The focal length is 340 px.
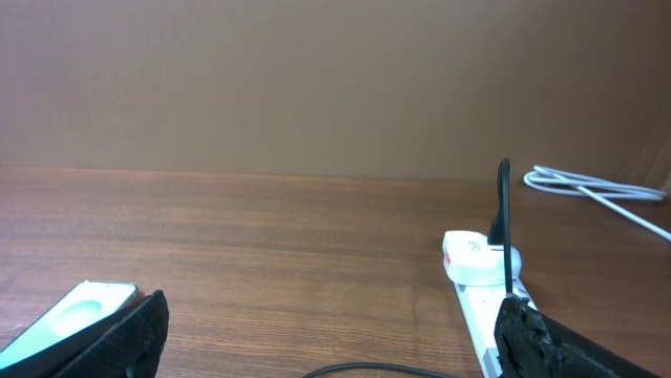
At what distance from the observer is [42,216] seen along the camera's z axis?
0.499 metres

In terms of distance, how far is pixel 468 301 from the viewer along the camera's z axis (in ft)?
1.077

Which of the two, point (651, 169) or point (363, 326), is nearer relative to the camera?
point (363, 326)

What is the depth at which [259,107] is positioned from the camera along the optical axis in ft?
1.956

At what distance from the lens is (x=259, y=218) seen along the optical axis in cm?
50.2

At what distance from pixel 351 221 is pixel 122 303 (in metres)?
0.295

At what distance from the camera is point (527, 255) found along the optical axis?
432mm

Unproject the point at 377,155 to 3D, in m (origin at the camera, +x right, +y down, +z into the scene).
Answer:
(0.077, -0.061, 0.625)

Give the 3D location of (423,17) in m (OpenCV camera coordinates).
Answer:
(0.136, -0.264, 0.522)

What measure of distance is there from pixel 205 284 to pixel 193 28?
16.15 inches

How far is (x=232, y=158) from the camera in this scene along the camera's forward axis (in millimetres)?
641

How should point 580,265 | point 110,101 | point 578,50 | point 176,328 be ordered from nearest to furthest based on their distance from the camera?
point 176,328 < point 580,265 < point 578,50 < point 110,101

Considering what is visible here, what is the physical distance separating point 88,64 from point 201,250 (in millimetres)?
415

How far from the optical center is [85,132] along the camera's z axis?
63.3cm

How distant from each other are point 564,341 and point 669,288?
1.503ft

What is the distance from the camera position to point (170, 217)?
501 mm

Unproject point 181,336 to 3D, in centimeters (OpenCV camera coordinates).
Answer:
(-14.2, 13.6, 31.1)

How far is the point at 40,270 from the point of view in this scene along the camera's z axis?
1.278ft

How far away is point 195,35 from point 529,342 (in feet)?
2.010

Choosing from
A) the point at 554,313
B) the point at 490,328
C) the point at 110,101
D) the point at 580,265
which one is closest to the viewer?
the point at 490,328

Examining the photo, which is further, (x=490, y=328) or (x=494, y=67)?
(x=494, y=67)

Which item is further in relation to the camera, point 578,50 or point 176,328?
point 578,50

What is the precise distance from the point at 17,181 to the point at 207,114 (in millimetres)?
368
